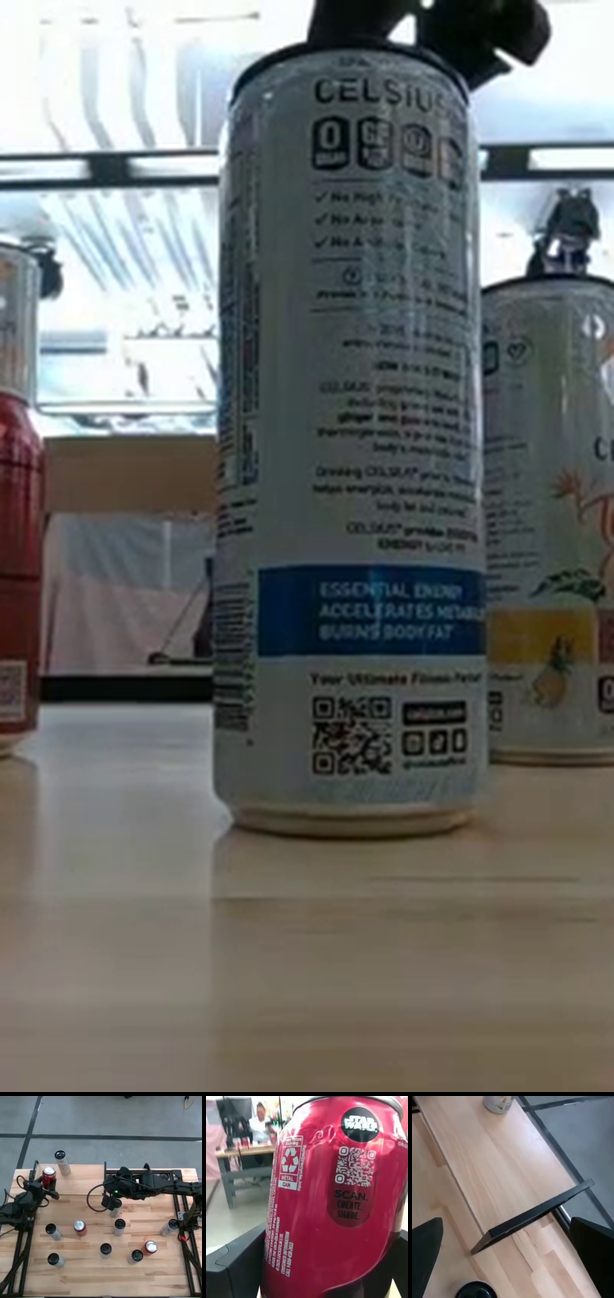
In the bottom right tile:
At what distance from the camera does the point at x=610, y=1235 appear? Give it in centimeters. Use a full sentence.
The camera sees the point at x=610, y=1235 at a depth of 8.4 cm.
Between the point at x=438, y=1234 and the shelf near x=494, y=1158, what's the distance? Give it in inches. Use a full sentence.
The point at x=438, y=1234 and the shelf near x=494, y=1158 sit about 9.1 in from each other.
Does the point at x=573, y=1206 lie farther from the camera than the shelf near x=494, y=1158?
Yep.
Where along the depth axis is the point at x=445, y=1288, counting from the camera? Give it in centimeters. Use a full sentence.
In this image, the depth of the point at x=445, y=1288 is roughly 33.2 cm.
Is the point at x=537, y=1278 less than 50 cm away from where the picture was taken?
Yep.
